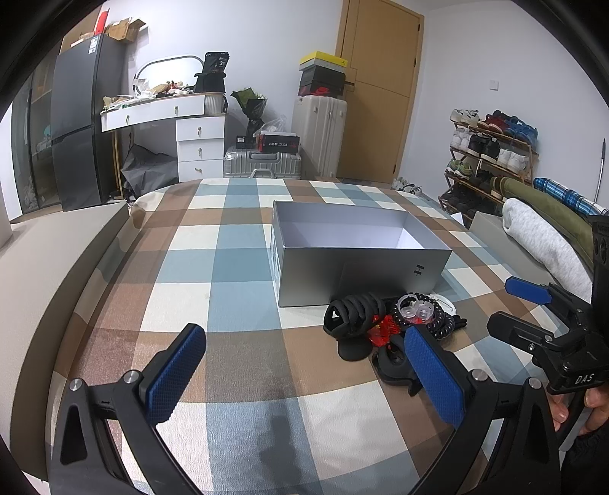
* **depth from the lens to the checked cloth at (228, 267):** 9.9 in.
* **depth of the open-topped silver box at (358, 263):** 7.8 in.
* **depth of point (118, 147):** 50.7 in.
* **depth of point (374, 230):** 11.9 in.
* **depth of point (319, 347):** 7.2 in.
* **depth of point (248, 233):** 12.4 in.
